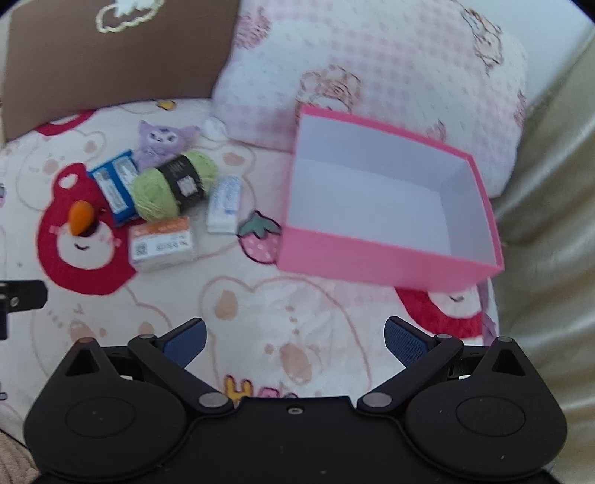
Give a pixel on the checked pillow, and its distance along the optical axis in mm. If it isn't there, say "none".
column 372, row 67, 360 millimeters
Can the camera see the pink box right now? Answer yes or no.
yes
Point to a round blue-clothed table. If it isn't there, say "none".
none
